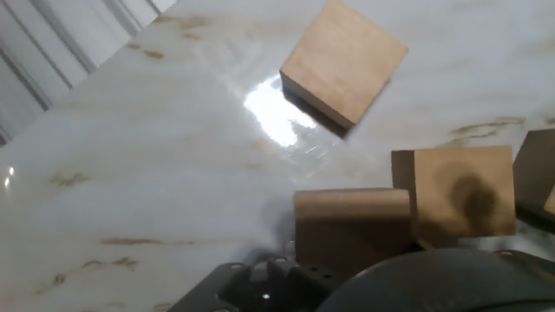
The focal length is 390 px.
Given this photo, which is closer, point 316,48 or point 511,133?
point 316,48

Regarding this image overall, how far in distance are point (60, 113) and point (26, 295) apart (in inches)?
5.76

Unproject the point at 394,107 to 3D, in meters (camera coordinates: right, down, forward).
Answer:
(0.086, -0.039, 0.306)

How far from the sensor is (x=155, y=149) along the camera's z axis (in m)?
0.309

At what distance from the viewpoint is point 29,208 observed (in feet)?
1.016

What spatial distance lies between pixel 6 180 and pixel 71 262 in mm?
83

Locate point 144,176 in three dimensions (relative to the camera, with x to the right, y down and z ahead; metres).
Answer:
(-0.109, 0.015, 0.309)

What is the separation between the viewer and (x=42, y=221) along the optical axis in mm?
310

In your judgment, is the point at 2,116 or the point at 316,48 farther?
the point at 2,116

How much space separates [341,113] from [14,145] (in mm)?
257

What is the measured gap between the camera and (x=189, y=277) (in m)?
0.308

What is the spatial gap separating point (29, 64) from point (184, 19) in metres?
0.128

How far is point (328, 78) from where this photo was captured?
0.248 metres

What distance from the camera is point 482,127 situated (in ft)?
0.998

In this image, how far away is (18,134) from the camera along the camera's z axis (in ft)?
1.017

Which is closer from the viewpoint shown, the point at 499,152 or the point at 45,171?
the point at 499,152

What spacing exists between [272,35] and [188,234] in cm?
17.0

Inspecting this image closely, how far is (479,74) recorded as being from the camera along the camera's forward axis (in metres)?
0.304

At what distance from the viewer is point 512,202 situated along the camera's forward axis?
9.64 inches

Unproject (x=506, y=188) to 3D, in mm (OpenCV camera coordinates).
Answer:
(138, 19, 245)

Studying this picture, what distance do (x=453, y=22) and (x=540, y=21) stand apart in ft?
0.221
